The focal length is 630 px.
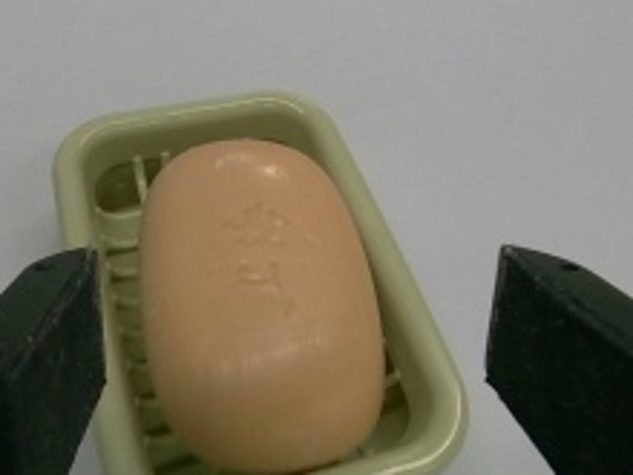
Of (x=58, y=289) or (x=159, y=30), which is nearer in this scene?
(x=58, y=289)

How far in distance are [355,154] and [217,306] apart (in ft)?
0.36

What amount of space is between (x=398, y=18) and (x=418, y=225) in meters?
0.11

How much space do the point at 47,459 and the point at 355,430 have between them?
8.1 cm

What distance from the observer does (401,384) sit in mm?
158

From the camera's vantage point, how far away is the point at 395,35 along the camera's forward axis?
0.27 m

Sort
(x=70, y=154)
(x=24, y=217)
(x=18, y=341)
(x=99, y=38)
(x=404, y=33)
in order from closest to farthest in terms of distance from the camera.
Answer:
(x=18, y=341), (x=70, y=154), (x=24, y=217), (x=99, y=38), (x=404, y=33)

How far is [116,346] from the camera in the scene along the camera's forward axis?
14.6 cm

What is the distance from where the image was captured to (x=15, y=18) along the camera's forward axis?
244 millimetres

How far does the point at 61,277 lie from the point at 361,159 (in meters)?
0.16

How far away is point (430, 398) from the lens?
15.0cm

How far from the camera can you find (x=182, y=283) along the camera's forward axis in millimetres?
138

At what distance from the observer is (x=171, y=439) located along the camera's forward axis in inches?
5.69

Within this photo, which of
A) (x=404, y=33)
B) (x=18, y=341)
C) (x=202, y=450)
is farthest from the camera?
(x=404, y=33)

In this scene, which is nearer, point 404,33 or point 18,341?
point 18,341

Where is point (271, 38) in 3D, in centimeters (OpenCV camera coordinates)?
(-1.9, -8.2, 25.9)

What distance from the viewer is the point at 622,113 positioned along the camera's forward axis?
263mm

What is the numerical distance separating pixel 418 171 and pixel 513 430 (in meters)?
0.09

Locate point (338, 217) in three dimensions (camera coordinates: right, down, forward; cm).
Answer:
(0.5, -0.5, 15.8)

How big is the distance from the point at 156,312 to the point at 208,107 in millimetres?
77

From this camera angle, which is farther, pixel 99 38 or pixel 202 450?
pixel 99 38

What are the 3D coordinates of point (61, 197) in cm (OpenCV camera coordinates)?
(-6.9, -1.1, 16.3)

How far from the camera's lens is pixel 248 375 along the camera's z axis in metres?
0.13
